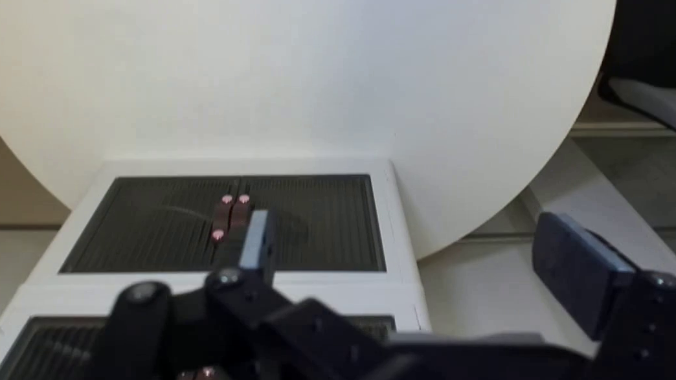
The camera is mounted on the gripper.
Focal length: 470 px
Prompt: What depth would a depth sensor at the camera report for point column 627, row 368, in inches? Leave out the unit.
Response: 3.4

Prompt: Give me the depth of point column 409, row 309. Report lengths in inches. Leave out the unit.
Response: 19.4

Prompt: Depth of point column 466, row 284 from the viewer, in inches? Leave out the unit.
Response: 34.7

Prompt: Which is nearest the camera out of point column 610, row 283 and point column 666, row 357?
Response: point column 666, row 357

Prompt: Estimate depth: point column 407, row 146. Report lengths in inches. Leave out the unit.
Response: 29.8

Prompt: I want to know how far point column 666, row 357 is from point column 466, row 284. Report lengths in inches. Leave out the unit.
Response: 32.4

Prompt: How far is point column 377, row 328 from me, looking through this camera, in inches? Leave out the unit.
Response: 18.8

